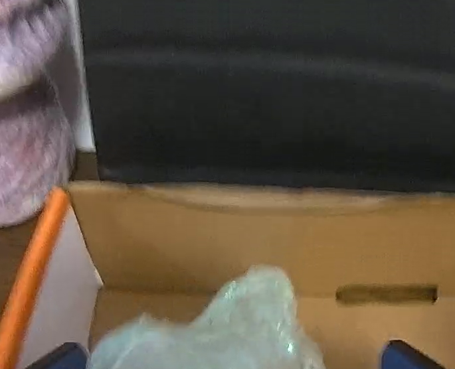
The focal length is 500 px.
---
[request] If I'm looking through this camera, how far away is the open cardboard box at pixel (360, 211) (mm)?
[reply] 221 mm.
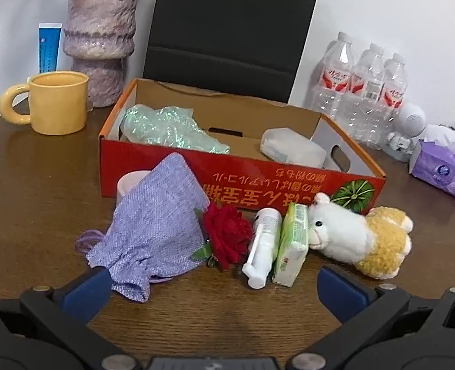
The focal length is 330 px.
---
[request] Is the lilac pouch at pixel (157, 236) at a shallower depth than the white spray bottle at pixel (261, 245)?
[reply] Yep.
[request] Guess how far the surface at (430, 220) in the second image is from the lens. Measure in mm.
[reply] 465 mm.
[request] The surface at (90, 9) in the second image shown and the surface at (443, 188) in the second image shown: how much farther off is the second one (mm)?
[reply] 139 mm.
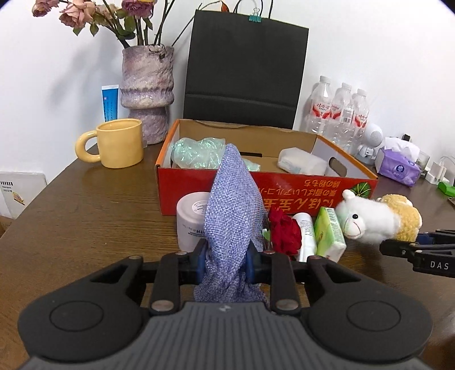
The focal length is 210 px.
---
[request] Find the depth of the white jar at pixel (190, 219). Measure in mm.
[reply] 193 mm.
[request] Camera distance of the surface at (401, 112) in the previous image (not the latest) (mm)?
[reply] 651 mm.
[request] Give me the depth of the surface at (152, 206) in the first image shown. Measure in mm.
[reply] 221 mm.
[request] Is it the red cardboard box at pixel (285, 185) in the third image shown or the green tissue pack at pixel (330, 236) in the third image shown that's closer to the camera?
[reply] The green tissue pack.
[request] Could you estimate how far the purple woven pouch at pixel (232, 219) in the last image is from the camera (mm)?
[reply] 132 mm.
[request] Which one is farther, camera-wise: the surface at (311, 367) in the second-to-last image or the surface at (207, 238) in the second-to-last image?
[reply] The surface at (207, 238) in the second-to-last image.
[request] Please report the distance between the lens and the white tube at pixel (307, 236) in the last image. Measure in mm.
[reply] 216 mm.
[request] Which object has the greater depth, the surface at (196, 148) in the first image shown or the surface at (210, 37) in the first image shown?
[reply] The surface at (196, 148) in the first image shown.
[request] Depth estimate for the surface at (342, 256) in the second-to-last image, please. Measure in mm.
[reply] 309 mm.
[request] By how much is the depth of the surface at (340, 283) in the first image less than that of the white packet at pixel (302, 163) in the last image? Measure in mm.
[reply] 134 mm.
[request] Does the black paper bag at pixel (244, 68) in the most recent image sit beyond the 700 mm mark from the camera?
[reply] Nope.
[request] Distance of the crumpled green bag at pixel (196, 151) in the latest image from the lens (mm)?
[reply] 326 mm.
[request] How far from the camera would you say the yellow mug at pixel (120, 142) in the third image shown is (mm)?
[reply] 348 mm.
